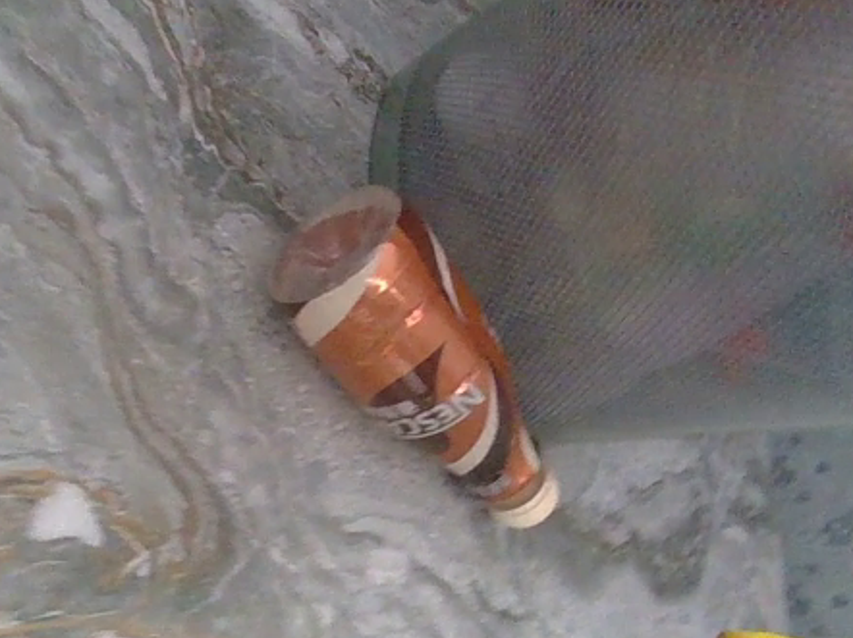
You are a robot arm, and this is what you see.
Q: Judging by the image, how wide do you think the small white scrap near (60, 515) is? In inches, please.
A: 0.8 inches.
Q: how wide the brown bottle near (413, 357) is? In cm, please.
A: 5.2 centimetres.
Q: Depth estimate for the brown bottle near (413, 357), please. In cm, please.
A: 25.3 centimetres.
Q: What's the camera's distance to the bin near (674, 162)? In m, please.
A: 0.246 metres.
